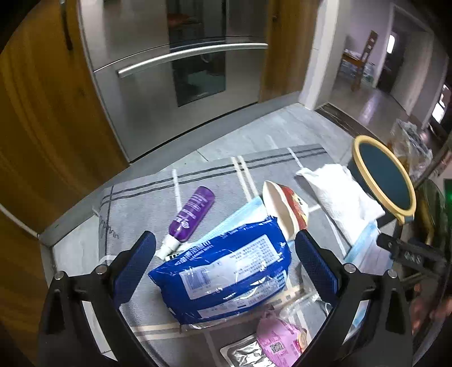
> If the purple tube at 191,216 marks the destination, how far should the blue plastic wipes packet at 226,271 travel left/right, up/down and forward/back as the camera sees it? I need it in millimetres.
50 millimeters to the left, 56 millimeters up, 58 millimeters forward
> In terms of width, is the purple tube at 191,216 larger than 60 millimeters?
no
